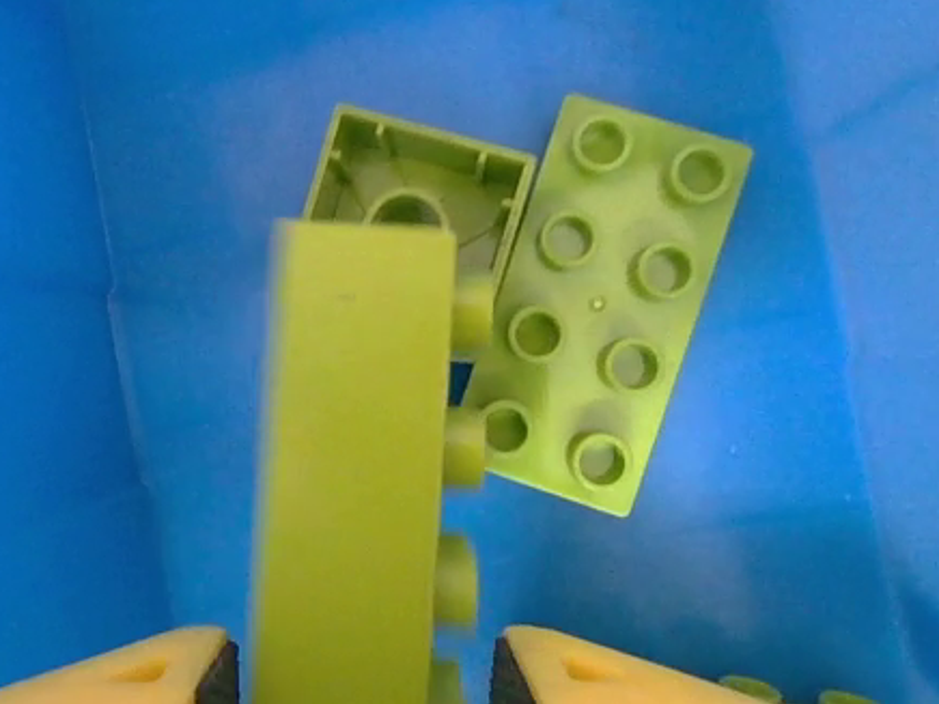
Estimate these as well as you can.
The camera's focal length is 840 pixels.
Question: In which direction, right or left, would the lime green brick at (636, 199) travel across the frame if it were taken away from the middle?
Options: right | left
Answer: right

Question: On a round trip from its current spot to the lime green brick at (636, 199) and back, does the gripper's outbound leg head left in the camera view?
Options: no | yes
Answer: no

